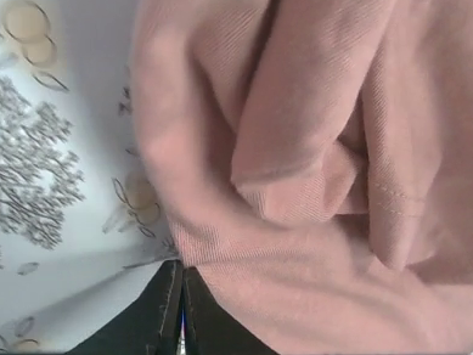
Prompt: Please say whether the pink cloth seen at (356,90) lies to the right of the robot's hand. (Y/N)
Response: Y

